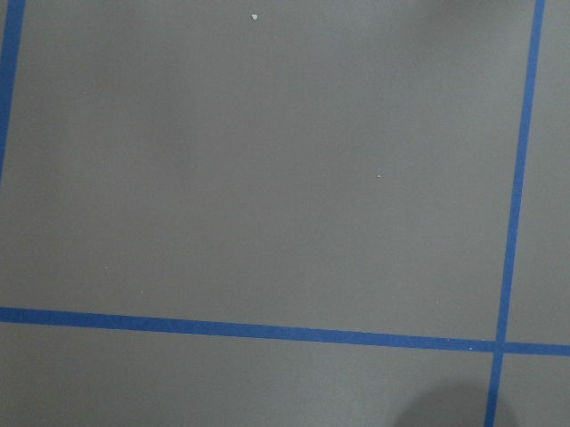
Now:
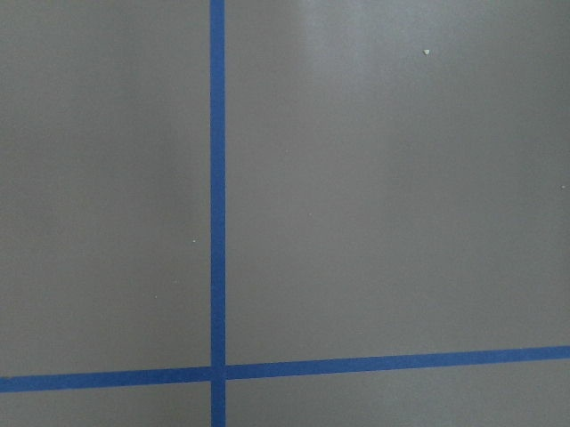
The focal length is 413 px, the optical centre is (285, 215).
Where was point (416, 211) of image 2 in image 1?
[223, 177]
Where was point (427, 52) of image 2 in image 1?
[254, 17]
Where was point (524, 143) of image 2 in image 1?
[346, 127]
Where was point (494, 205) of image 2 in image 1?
[306, 184]
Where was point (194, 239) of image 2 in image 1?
out of view
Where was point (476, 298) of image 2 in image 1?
[275, 273]
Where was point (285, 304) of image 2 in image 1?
[66, 252]
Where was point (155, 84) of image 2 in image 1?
out of view
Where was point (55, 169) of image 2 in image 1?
out of view
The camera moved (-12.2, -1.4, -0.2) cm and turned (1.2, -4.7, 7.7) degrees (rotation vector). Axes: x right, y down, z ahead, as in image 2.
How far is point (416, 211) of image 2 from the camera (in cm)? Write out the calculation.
Match in image 1: (223, 177)
Lens distortion: small
With the camera's turn undone = (223, 177) rotated by (-1.2, 4.7, -7.7) degrees = (253, 192)
Disparity in x = 253 - 416 = -163 px
Pixels from centre = 253 - 285 = -32 px
Depth = (focal length * move right - pixels from centre * move ahead) / disparity = (413 * (-12.2) - (-32) * (-0.2)) / (-163) = (-5038.6 - 6.4) / (-163) = -5045 / (-163) = 31.0 cm
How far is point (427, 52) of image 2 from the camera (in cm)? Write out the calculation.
Match in image 1: (254, 17)
Lens distortion: small
With the camera's turn undone = (254, 17) rotated by (-1.2, 4.7, -7.7) degrees = (263, 32)
Disparity in x = 263 - 427 = -164 px
Pixels from centre = 263 - 285 = -22 px
Depth = (focal length * move right - pixels from centre * move ahead) / disparity = (413 * (-12.2) - (-22) * (-0.2)) / (-164) = (-5038.6 - 4.4) / (-164) = -5043 / (-164) = 30.8 cm
